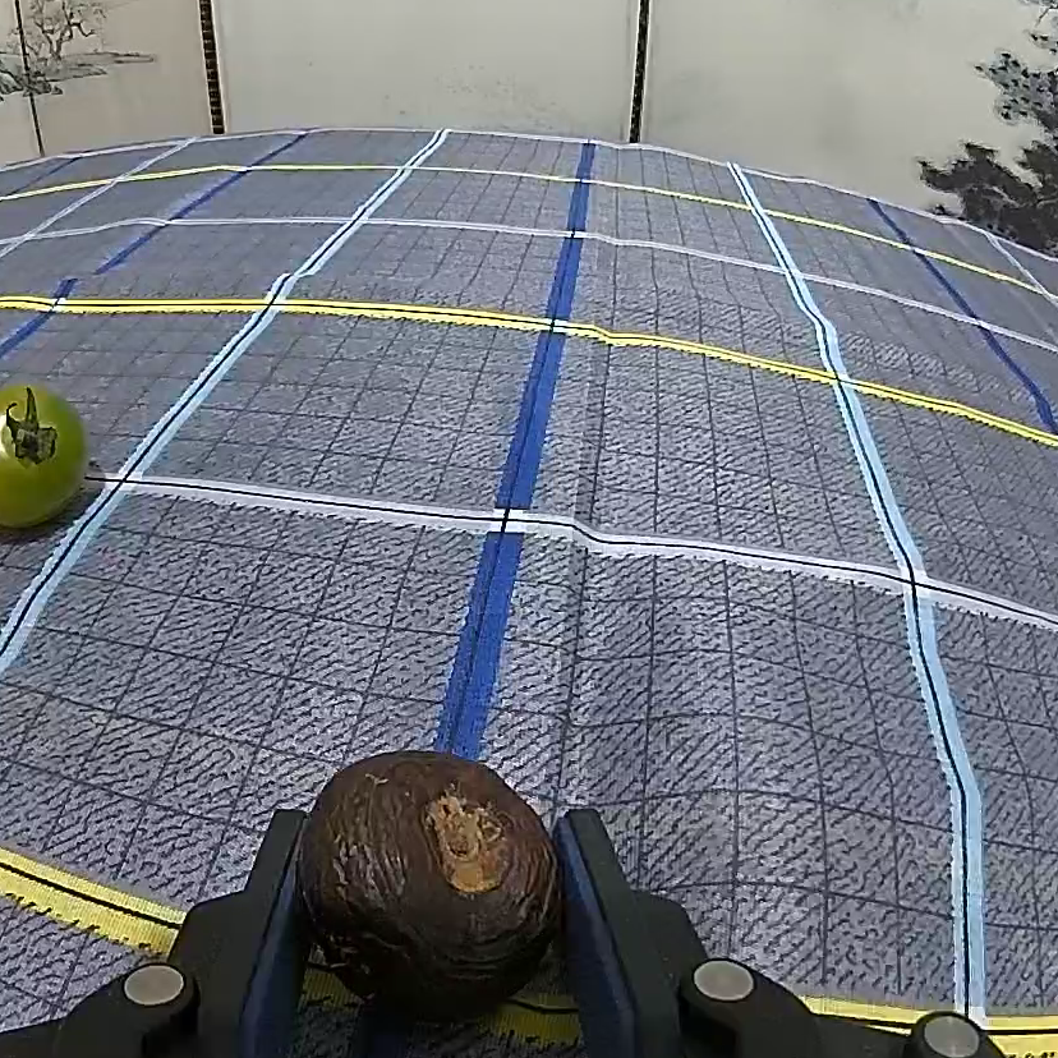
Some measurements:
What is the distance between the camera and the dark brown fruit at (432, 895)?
approx. 9.5 centimeters
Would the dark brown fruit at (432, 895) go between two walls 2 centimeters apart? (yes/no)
no
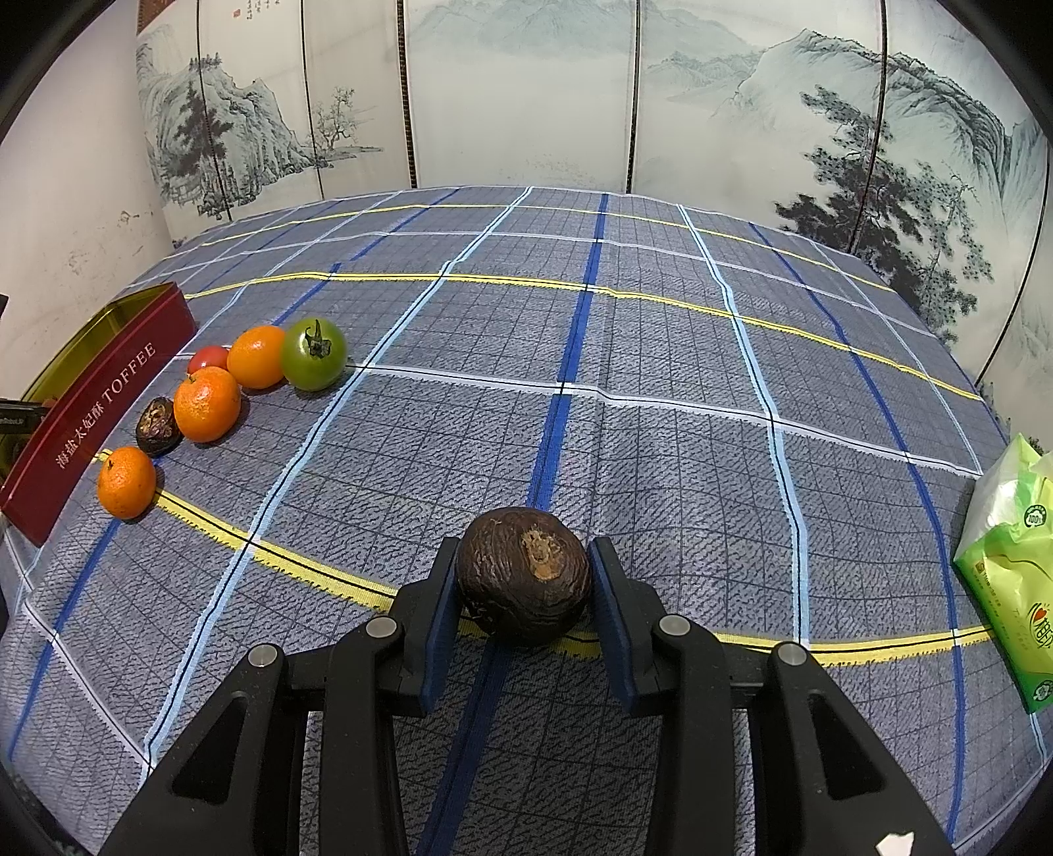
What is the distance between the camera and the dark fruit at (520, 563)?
approx. 9.7 centimeters
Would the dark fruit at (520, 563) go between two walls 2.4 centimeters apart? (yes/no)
no
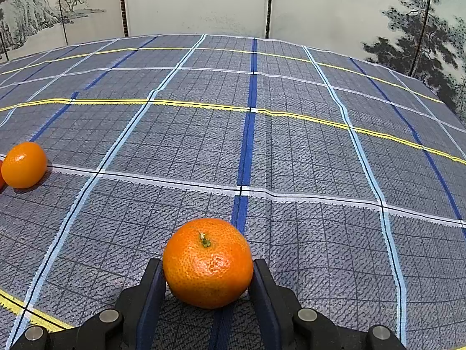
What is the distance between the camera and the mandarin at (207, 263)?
approx. 9.6 centimeters
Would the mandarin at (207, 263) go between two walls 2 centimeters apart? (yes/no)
no
